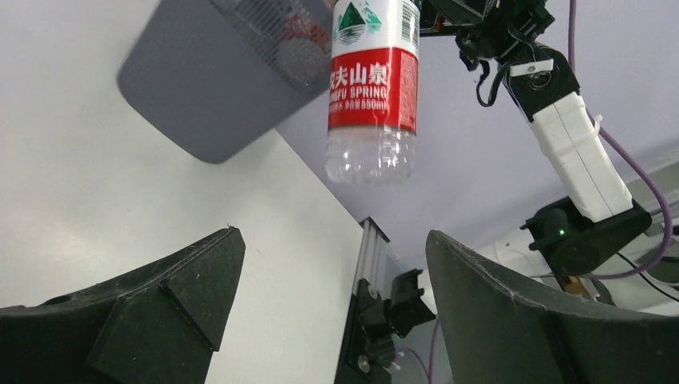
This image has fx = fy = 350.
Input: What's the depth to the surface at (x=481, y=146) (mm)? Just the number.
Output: 759
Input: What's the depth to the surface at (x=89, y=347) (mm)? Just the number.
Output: 61
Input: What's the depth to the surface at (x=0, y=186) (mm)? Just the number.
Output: 318
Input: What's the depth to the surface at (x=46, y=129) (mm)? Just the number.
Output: 374
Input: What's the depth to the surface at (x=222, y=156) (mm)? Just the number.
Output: 537
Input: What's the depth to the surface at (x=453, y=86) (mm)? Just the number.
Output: 705
